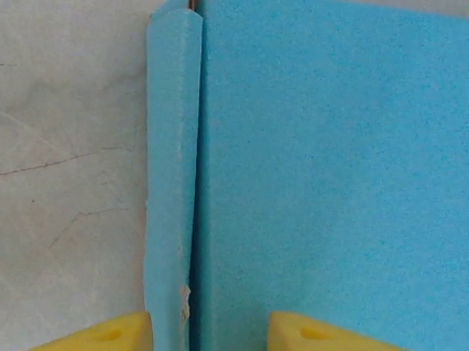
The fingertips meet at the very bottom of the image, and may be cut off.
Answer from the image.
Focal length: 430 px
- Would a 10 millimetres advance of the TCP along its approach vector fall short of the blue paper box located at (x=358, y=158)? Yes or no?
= yes
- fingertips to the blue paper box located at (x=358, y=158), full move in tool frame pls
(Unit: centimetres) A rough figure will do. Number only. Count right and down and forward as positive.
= [3, -3, 2]
